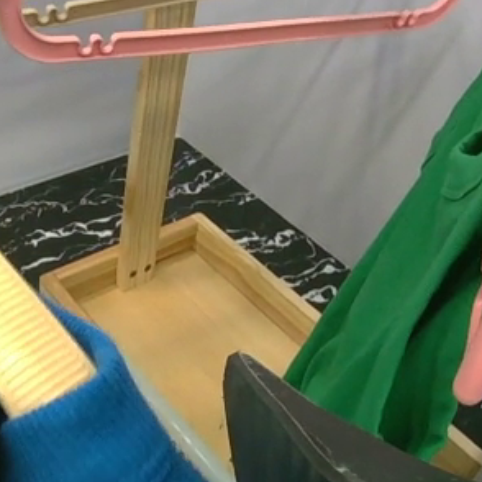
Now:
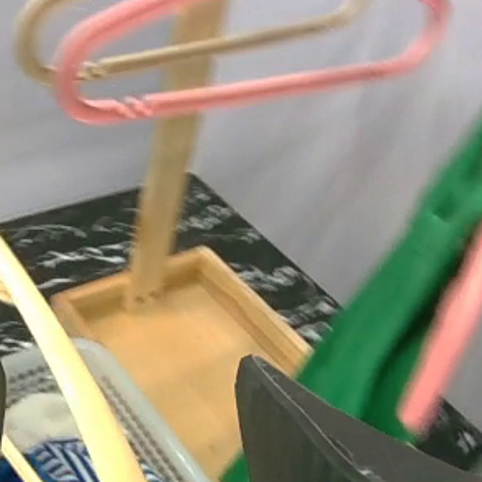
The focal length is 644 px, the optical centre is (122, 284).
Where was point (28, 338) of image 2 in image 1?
hidden
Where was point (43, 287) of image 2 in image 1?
[29, 267]
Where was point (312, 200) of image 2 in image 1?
[308, 157]
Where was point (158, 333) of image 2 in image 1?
[154, 309]
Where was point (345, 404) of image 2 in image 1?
[372, 375]
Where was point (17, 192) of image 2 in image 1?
out of view
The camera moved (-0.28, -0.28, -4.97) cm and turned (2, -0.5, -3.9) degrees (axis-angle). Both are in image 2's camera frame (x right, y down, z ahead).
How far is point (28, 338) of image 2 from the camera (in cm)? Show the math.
In image 1: hidden, so can't triangulate
Depth by eye ≈ 78.2 cm
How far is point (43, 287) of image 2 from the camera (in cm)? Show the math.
In image 1: (29, 267)
Lens distortion: small
With the camera's turn undone = (29, 267) rotated by (-2, 0.5, 3.9) degrees = (35, 283)
Disparity in x = 35 - 43 = -8 px, too small to triangulate
Depth by eye ≈ 85.1 cm
